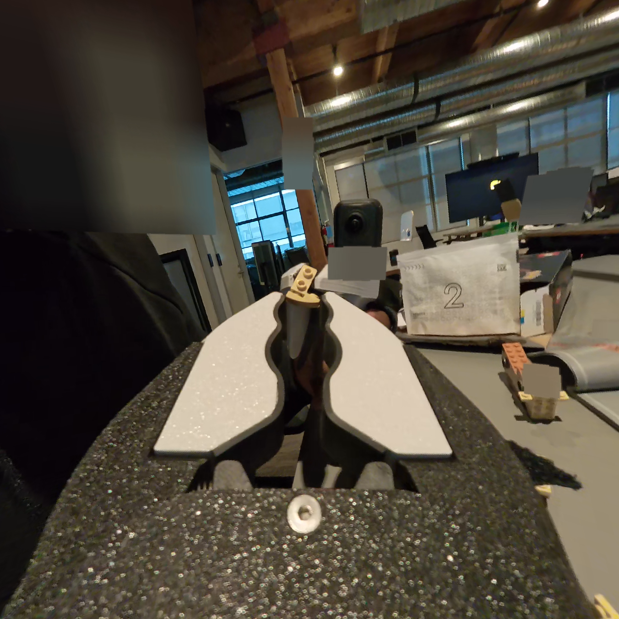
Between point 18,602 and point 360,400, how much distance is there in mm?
69

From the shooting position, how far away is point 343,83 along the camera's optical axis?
4.276 m

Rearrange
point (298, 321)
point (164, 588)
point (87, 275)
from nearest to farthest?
point (164, 588) < point (298, 321) < point (87, 275)

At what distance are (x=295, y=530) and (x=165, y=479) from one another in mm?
28

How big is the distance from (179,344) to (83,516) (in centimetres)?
29.5

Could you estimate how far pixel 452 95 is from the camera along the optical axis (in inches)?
180.64

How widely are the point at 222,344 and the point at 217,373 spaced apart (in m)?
0.014

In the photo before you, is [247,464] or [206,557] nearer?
[206,557]

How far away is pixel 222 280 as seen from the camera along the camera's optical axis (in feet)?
11.902

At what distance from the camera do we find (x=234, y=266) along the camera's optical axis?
4287 mm

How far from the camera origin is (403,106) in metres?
4.645

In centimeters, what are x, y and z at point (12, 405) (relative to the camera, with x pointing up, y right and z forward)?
(-5.9, -18.1, 16.9)

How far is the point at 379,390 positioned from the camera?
0.078 meters

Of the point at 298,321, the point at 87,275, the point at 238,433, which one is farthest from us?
the point at 87,275

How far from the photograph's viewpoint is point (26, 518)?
151 mm

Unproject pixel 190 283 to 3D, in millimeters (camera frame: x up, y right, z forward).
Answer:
(72, -348, 832)

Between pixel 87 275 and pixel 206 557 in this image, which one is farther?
pixel 87 275

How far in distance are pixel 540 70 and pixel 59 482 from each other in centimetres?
661.0

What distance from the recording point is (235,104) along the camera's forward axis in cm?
413.3

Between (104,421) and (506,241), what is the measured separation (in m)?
0.509

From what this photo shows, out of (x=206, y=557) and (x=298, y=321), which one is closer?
(x=206, y=557)

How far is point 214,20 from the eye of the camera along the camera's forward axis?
2821 mm

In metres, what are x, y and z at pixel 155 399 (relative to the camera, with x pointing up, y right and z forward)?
(-0.024, -0.040, 0.073)
